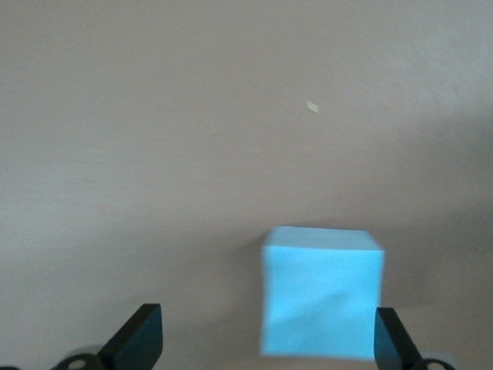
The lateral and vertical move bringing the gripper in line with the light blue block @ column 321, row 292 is 0.026 m to the right and 0.007 m up.
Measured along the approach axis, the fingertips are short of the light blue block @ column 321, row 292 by 0.025 m.
